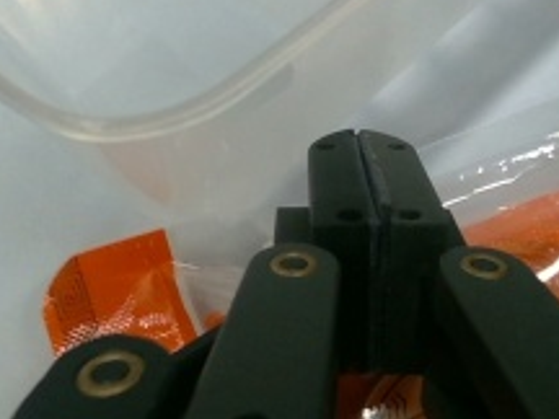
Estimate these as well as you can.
### Kindly provide the distance between the surface at <27, 200> and the surface at <345, 55>. [cm]
8.5 centimeters

### Find the difference in distance from the camera, the surface at <42, 135> versus the surface at <557, 200>. [cm]
3.6 centimeters

### Say how far the surface at <368, 40> is from the surface at <557, 200>. [cm]
6.5 centimeters

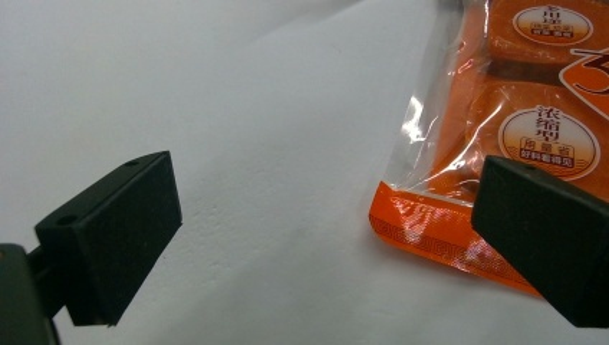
### Kindly provide the distance between the surface at <196, 292> and the surface at <510, 293>. [cm]
12.6 centimeters

### Find the difference in distance from the camera, the surface at <400, 97> versus the surface at <196, 292>. [cm]
4.6 centimeters

### Say how far the surface at <95, 173> is from the surface at <124, 134>. [cm]
2.7 centimeters

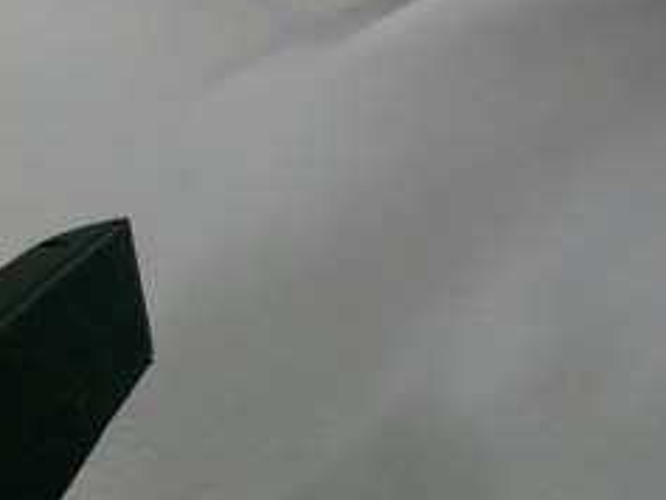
### Kindly provide the distance between the surface at <316, 346> and the surface at <12, 439>. [cm]
9.8 centimeters

### Find the difference in distance from the camera, the surface at <316, 346> versus the surface at <12, 439>. [cm]
9.3 centimeters

### Say how far the surface at <119, 164> is from the surface at <102, 301>. [cm]
14.5 centimeters

